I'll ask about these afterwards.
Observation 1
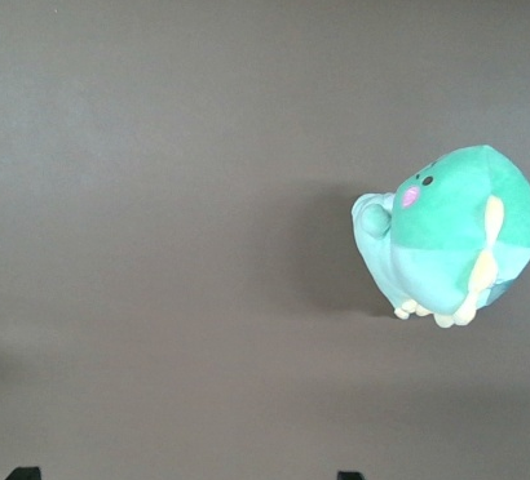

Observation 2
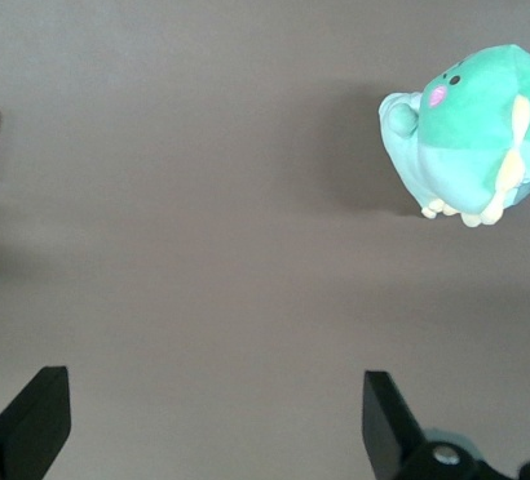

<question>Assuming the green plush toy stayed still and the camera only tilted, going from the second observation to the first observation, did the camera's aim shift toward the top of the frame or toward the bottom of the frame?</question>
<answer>toward the top of the frame</answer>
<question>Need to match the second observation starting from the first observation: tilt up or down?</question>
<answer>down</answer>
